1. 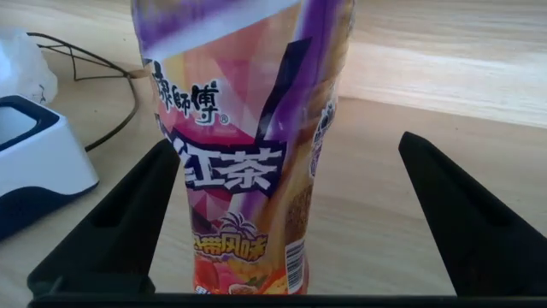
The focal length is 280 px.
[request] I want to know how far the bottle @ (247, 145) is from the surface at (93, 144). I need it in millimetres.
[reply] 274 mm
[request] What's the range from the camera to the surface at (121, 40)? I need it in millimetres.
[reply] 472 mm
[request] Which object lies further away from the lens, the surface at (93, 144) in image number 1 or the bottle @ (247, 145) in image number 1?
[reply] the surface at (93, 144) in image number 1
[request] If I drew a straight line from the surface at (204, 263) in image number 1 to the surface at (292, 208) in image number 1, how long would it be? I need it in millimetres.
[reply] 45 mm
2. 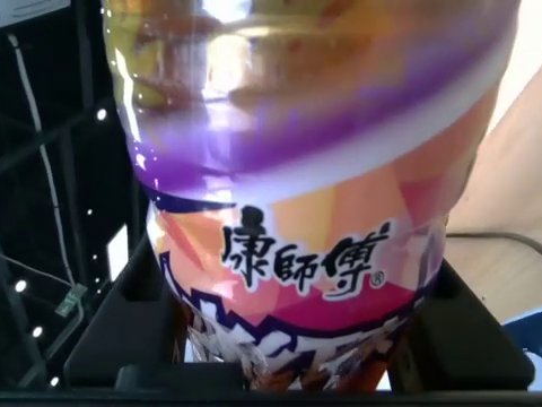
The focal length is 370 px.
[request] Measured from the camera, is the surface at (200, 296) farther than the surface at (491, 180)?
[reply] no
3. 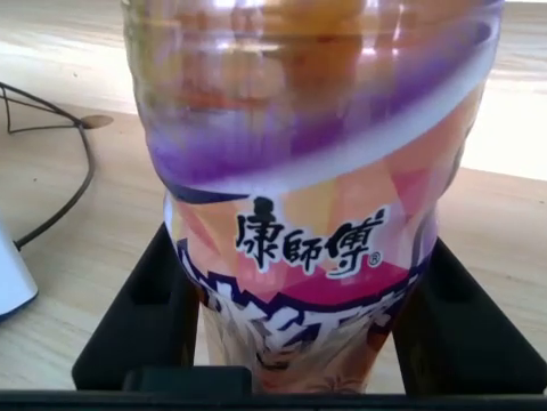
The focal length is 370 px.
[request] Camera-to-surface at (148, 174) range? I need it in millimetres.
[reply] 378 mm
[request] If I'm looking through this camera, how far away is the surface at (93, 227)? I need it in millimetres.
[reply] 302 mm
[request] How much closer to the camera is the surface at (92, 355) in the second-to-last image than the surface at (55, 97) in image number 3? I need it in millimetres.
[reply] 414 mm
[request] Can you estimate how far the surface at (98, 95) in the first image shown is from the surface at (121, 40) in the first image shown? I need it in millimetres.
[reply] 114 mm
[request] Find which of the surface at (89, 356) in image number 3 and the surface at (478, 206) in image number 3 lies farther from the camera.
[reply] the surface at (478, 206) in image number 3
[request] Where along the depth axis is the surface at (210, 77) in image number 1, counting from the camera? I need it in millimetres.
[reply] 65 mm
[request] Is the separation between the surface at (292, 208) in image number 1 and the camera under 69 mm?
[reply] no
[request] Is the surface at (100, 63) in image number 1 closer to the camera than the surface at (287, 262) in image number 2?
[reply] no
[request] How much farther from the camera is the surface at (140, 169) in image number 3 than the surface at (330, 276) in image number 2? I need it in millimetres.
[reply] 323 mm
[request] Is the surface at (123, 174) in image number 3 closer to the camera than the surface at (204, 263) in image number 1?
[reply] no
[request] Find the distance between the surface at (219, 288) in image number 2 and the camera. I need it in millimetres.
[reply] 67 mm
